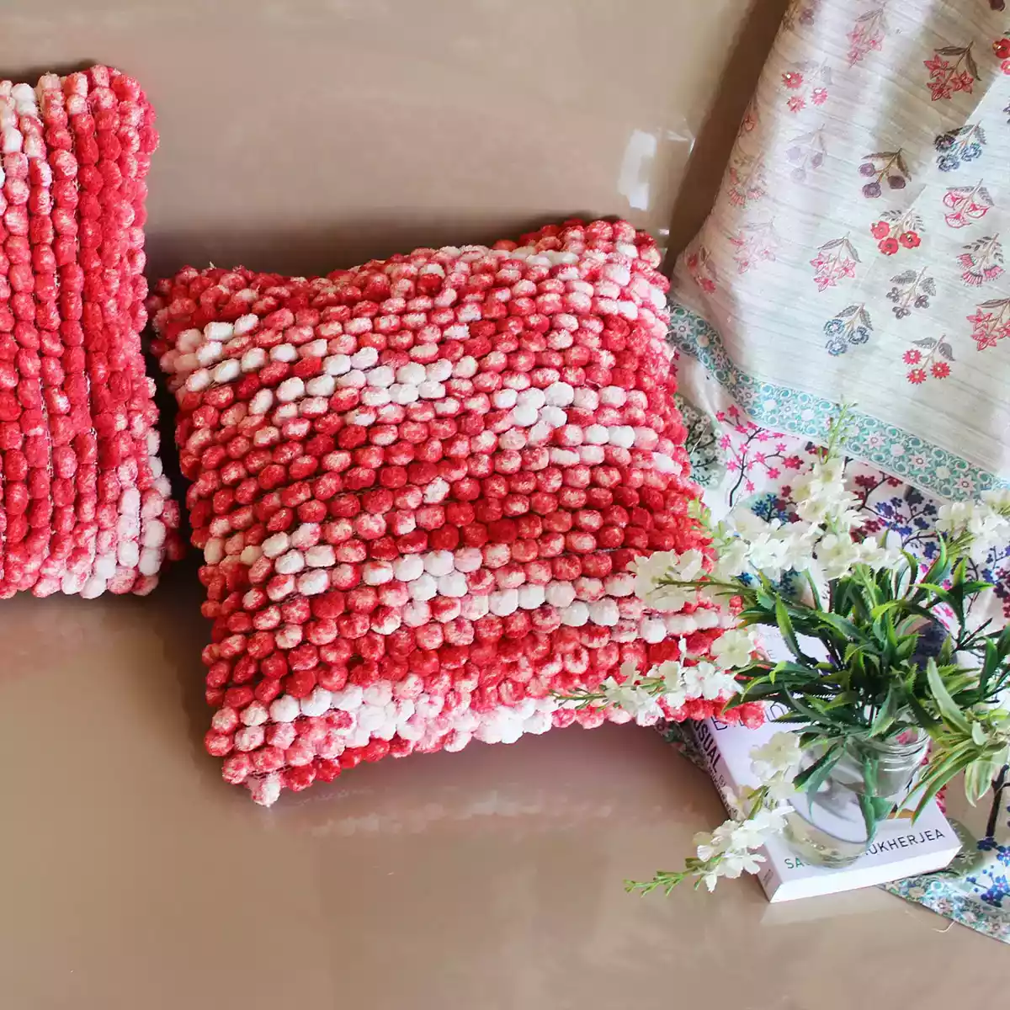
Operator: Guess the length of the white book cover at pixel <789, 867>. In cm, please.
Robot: The real-world length of the white book cover at pixel <789, 867> comes to approximately 20.4 centimetres.
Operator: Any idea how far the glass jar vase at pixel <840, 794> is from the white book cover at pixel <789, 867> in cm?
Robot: As the crow flies, the glass jar vase at pixel <840, 794> to the white book cover at pixel <789, 867> is 8.0 centimetres.
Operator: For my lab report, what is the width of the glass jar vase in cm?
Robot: The span of the glass jar vase from edge to edge is 6.8 centimetres.
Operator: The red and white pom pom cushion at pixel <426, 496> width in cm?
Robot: The red and white pom pom cushion at pixel <426, 496> is roughly 47.4 centimetres across.
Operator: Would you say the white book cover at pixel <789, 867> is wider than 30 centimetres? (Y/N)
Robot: N
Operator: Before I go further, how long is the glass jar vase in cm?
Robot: The estimated length of the glass jar vase is 11.4 centimetres.
